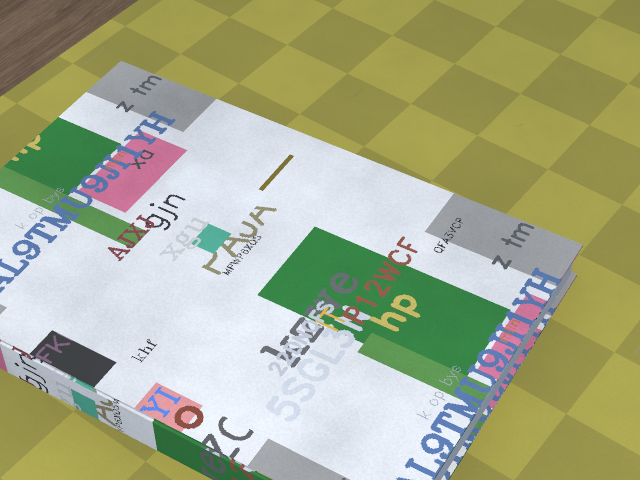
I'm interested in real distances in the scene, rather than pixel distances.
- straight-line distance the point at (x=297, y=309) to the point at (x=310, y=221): 4.3 centimeters
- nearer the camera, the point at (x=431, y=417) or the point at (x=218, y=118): the point at (x=431, y=417)
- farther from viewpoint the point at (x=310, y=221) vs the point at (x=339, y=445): the point at (x=310, y=221)
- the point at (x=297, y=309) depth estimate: 45.3 centimeters
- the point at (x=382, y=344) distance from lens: 44.2 centimeters
